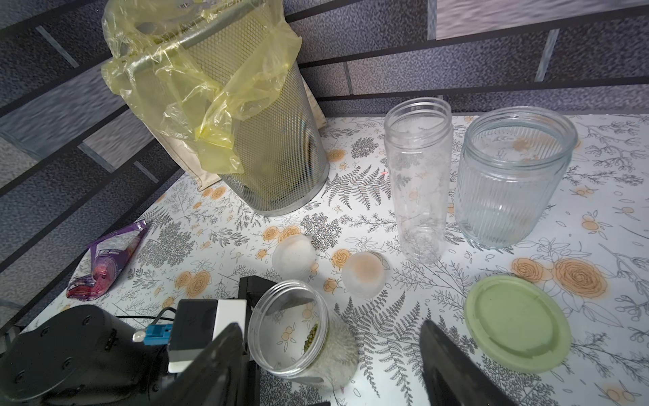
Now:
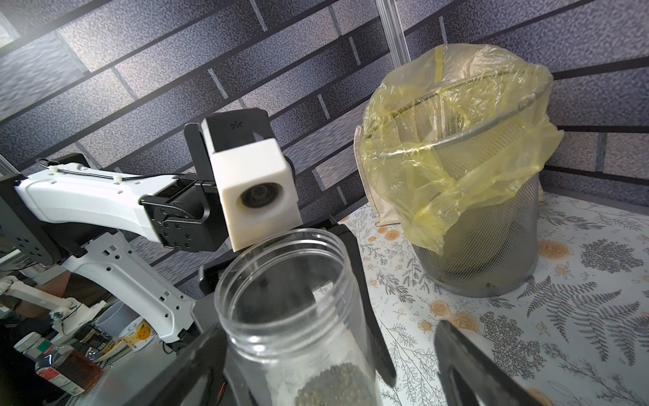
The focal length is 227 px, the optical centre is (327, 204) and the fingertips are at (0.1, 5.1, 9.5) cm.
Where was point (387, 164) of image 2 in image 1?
[140, 79]
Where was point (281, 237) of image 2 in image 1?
out of view
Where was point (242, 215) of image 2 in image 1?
out of view
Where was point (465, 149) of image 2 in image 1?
[220, 50]
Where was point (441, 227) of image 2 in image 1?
[225, 139]
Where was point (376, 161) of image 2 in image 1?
[124, 79]
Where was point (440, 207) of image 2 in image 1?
[214, 116]
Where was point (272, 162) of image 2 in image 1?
out of view
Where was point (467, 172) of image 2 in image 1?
[231, 76]
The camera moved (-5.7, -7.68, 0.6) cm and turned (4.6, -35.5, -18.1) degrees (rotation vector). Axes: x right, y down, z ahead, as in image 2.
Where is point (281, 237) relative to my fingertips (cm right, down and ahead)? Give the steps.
Same point in image 1: out of view, so can't triangulate
Depth ≈ 12.3 cm
Right of the camera ≈ -2.5 cm
Down from the camera ≈ 1.6 cm
From the fingertips = (right, down, depth) − fingertips = (-2.5, 1.6, 12.3) − (0.1, 5.1, 9.5) = (-2.6, -3.5, 2.8) cm
Would the fingertips close on that exact spot? no
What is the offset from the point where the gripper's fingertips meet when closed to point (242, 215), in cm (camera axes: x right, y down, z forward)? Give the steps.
Same point in image 1: out of view, so can't triangulate
Depth ≈ 11.3 cm
Right of the camera = (x − centre x) × depth / focal length = (242 − 327) × 11.3 / 227 = -4.2 cm
Down from the camera = (y − centre y) × depth / focal length = (215 − 204) × 11.3 / 227 = 0.5 cm
From the fingertips = (right, down, depth) − fingertips = (-4.2, 0.5, 11.3) − (0.1, 5.1, 9.5) = (-4.3, -4.6, 1.8) cm
Would the fingertips close on that exact spot? no
